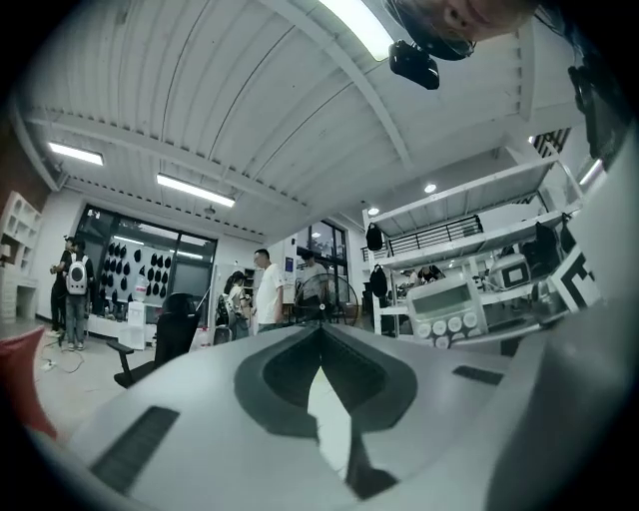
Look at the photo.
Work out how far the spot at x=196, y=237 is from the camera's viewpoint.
Approximately 305.9 cm
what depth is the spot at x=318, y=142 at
Approximately 158.9 cm
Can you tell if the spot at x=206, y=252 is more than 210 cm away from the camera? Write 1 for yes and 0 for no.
1
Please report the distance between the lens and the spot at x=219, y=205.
Approximately 262.3 cm
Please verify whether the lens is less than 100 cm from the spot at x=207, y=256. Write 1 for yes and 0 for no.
0
